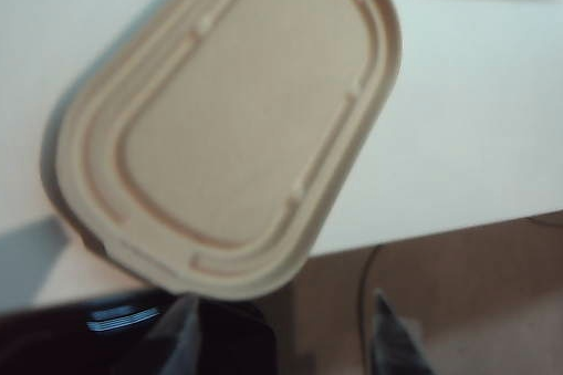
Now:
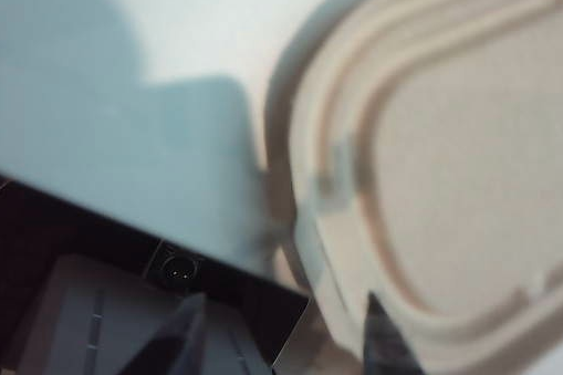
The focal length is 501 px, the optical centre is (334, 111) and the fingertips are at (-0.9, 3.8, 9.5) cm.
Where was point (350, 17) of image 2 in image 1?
[63, 121]
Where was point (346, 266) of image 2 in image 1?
[164, 251]
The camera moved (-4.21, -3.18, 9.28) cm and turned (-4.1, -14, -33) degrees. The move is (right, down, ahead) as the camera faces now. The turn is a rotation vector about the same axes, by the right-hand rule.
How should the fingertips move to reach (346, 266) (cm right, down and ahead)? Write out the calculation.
Match in image 1: (164, 251)
Lens distortion: small
Corrected for the turn = (164, 251) rotated by (4.1, 14, 33) degrees = (253, 134)
Shift in y = 134 - 266 = -132 px
Pixels from centre = 134 - 111 = 23 px
Depth = (focal length * move down - pixels from centre * move ahead) / shift = (501 * (-3.18) - 23 * 9.28) / (-132) = (-1593.18 - 213.44) / (-132) = -1806.62 / (-132) = 13.7 cm
Right of the camera = (x - centre x) * depth / focal length = (346 - 334) * 13.7 / 501 = 0.3 cm
Down from the camera = (y - centre y) * depth / focal length = (266 - 111) * 13.7 / 501 = 4.2 cm
Offset = (right, down, depth) - fingertips = (0.3, 4.2, 13.7) - (-0.9, 3.8, 9.5) = (1.2, 0.4, 4.2) cm
Between the fingers? no
